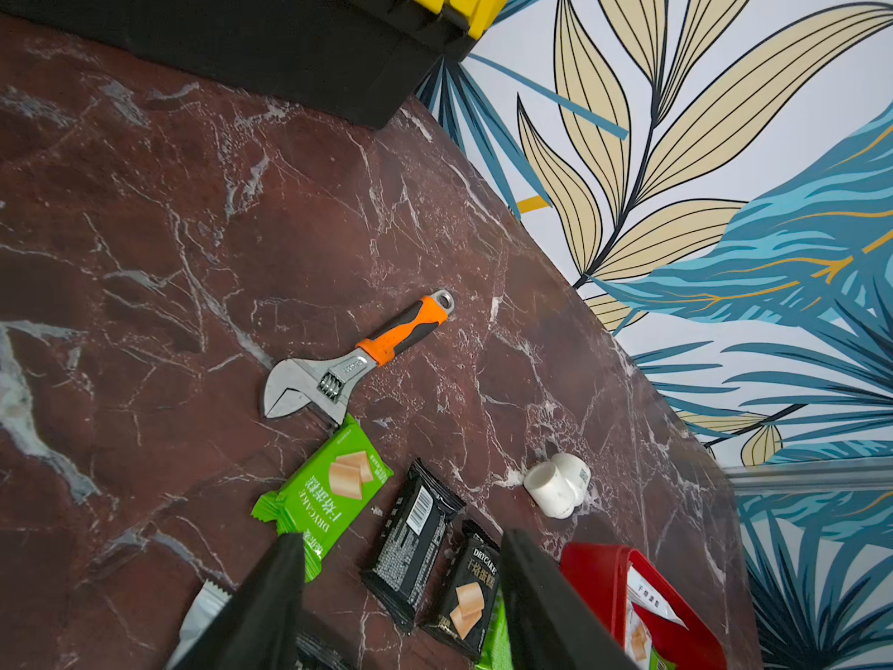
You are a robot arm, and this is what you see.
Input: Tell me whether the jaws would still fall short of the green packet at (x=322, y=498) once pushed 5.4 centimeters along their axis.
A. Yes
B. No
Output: A
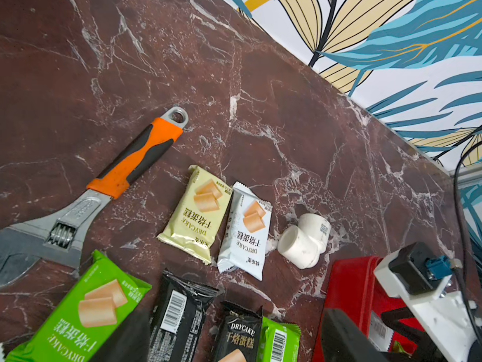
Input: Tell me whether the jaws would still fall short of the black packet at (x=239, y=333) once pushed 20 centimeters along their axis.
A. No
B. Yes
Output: A
